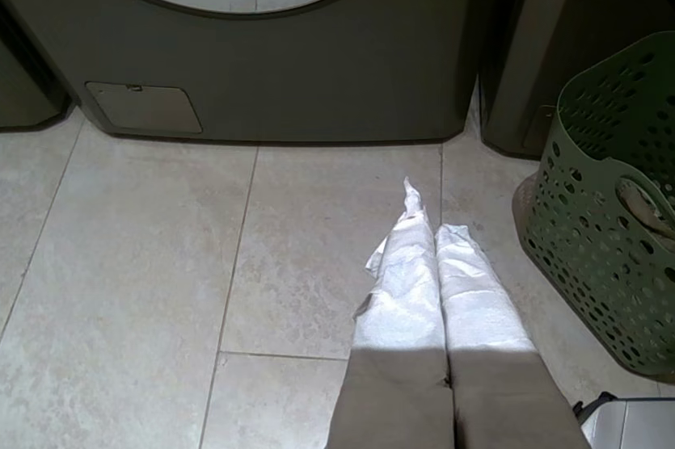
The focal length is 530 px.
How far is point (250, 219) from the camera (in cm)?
88.6
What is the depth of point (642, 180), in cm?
52.8
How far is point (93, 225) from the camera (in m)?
0.869
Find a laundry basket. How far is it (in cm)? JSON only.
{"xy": [665, 123], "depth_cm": 77.2}
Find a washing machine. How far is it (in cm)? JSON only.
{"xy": [224, 52], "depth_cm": 74.4}
